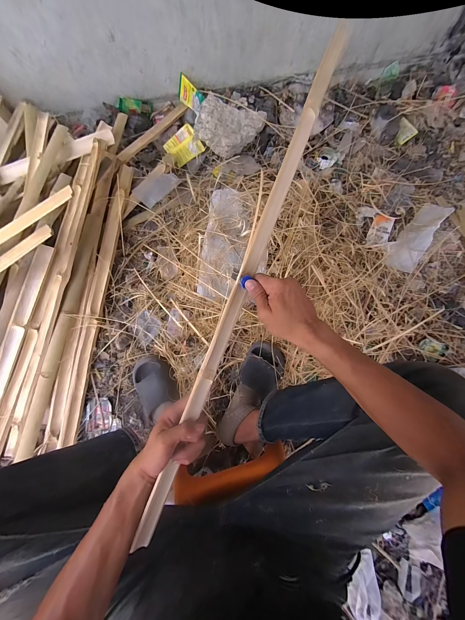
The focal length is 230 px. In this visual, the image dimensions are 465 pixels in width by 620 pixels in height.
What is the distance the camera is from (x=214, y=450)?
0.642m

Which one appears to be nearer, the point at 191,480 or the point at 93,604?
the point at 93,604

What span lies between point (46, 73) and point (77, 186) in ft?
1.331

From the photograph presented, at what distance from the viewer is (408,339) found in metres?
0.702

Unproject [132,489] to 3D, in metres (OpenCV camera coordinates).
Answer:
(-0.149, 0.269, 0.347)

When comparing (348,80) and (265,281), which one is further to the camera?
(348,80)

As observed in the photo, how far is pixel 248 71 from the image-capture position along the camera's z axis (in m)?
0.810

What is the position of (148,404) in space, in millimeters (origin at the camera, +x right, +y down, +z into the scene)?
(-232, 262, 644)

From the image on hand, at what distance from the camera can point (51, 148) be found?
0.653m

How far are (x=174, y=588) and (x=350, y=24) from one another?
143.5 centimetres

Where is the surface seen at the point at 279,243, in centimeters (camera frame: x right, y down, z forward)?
(13.4, -18.9, 66.1)

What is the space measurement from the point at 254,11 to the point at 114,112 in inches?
21.26

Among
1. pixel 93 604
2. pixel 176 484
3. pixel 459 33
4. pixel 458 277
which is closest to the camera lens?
pixel 93 604

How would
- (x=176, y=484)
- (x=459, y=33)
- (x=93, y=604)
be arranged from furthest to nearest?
(x=459, y=33)
(x=176, y=484)
(x=93, y=604)

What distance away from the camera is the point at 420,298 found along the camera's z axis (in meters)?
0.731

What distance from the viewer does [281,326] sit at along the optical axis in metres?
0.341

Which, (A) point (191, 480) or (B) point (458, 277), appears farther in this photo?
(B) point (458, 277)

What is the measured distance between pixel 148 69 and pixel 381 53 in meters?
0.829

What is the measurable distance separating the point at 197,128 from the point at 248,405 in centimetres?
88.9

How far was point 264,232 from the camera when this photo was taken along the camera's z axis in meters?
0.391

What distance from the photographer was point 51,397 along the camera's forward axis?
640 millimetres

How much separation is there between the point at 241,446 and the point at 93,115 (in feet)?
4.047

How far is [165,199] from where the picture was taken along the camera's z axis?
0.795 metres
